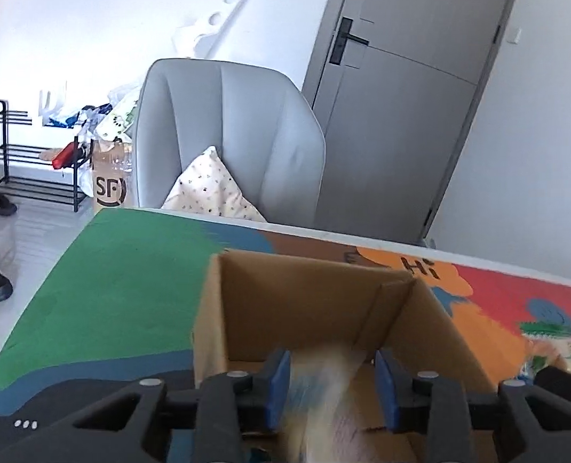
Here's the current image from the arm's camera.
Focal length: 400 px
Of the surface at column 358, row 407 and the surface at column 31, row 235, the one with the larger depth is the surface at column 31, row 235.
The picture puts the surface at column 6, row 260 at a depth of 141 centimeters.
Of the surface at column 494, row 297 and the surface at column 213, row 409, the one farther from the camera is the surface at column 494, row 297.
